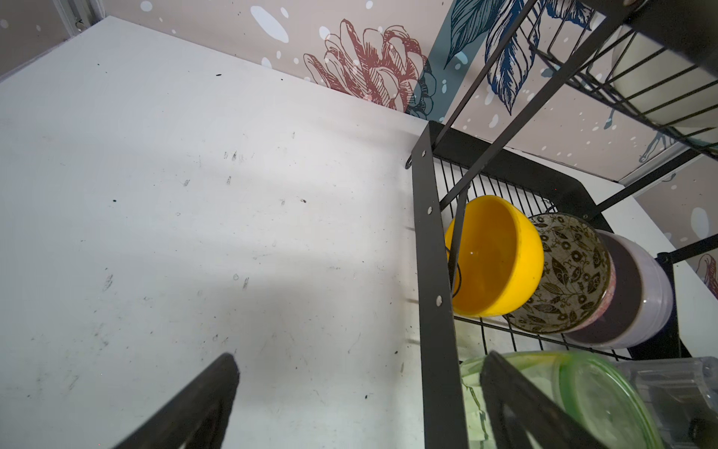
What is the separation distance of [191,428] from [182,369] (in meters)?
0.144

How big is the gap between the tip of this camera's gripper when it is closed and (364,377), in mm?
143

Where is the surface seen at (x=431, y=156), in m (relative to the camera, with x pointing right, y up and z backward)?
(0.090, 0.071, -0.306)

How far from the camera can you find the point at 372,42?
0.447m

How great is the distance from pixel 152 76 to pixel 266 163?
19.8cm

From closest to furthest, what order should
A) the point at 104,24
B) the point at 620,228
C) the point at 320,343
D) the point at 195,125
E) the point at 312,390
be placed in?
the point at 312,390 < the point at 320,343 < the point at 195,125 < the point at 104,24 < the point at 620,228

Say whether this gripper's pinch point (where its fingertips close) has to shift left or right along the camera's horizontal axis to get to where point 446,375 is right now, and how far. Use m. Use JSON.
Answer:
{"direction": "right", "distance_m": 0.063}

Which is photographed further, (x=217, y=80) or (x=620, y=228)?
(x=620, y=228)

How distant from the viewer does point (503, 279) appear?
0.236m

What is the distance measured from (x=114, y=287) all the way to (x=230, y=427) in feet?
0.440

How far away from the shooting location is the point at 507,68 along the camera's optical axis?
19.10 inches

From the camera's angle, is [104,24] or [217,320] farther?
[104,24]

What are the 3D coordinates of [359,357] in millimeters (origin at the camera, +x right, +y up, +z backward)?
(2, -115, -223)

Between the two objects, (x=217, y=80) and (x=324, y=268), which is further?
(x=217, y=80)

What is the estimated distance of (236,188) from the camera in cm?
28.0

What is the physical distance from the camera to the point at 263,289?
0.230 metres

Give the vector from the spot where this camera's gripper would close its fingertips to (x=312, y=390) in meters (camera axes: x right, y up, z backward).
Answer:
(-0.034, -0.075, -0.105)

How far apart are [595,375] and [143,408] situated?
286mm

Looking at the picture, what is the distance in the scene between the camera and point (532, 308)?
0.283 meters

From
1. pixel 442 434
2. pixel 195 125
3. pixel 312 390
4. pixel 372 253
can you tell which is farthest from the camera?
pixel 195 125

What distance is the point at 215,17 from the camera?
0.411 meters

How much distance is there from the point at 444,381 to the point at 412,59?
48.4 cm

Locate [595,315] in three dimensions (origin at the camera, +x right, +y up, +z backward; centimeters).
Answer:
(20.0, -7.6, -21.2)

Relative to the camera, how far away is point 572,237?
265 mm

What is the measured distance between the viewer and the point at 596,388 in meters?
0.150

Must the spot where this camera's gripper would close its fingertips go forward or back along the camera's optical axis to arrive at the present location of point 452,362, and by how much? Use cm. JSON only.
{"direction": "forward", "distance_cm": 8.0}

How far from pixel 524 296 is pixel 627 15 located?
0.572ft
